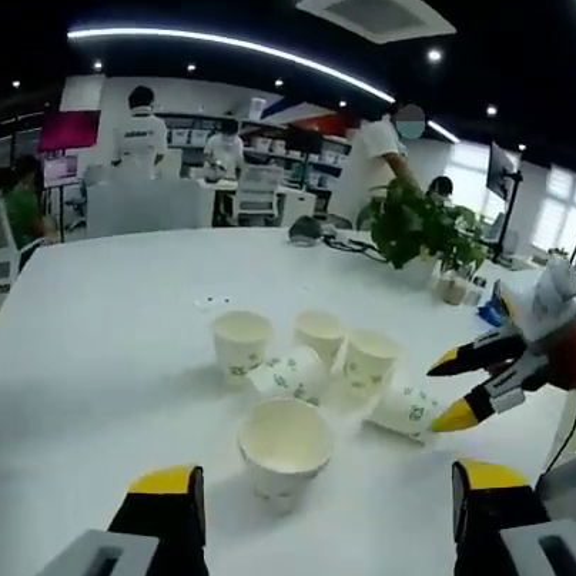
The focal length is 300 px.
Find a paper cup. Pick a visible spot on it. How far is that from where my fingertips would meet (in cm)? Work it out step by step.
Where the fingertips would meet: pixel (319, 443), depth ≈ 12.4 cm
Paper cup: pixel (243, 334), depth ≈ 34.7 cm
Forward = object depth - fingertip depth = 34.7 - 12.4 = 22.3 cm
Right of the fingertips ≈ -9.4 cm
Down from the fingertips ≈ -4.2 cm
Straight-line distance = √(forward² + right² + down²) = √(22.3² + (-9.4)² + (-4.2)²) = 24.6 cm
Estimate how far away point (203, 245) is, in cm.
85.7
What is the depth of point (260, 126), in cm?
467.8
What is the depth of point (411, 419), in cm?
33.0
